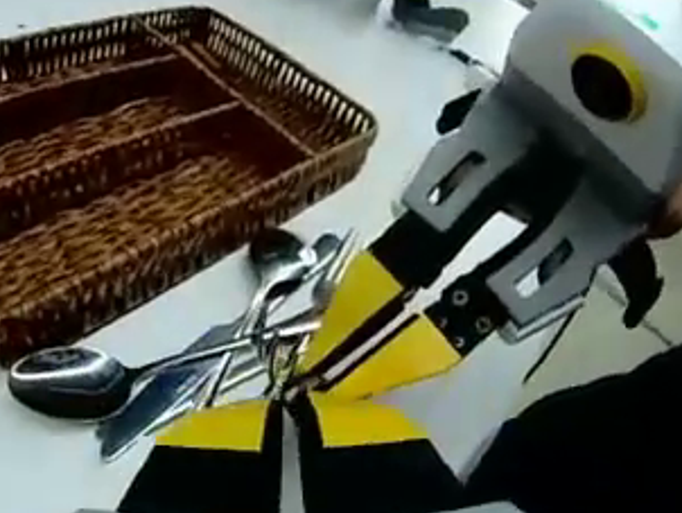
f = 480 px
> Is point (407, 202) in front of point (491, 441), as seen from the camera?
Yes.
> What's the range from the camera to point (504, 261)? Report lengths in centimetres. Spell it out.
Sixteen centimetres.
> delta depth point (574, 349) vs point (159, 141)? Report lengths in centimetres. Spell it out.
One hundred thirteen centimetres.
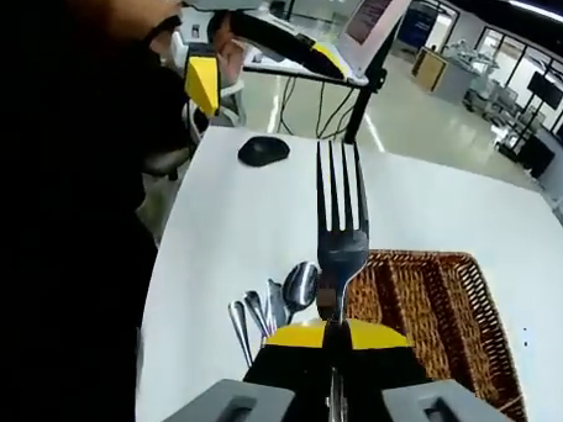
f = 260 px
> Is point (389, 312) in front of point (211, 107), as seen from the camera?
No.
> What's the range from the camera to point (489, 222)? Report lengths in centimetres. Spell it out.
Forty-nine centimetres.
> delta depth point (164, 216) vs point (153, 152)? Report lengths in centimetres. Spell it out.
Forty-three centimetres.
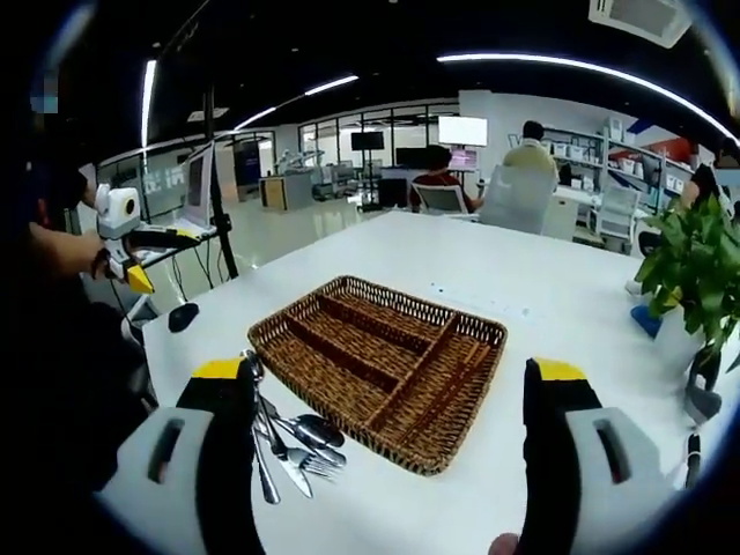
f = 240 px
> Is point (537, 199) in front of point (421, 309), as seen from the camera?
No.
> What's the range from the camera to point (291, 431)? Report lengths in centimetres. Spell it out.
Twenty-four centimetres.
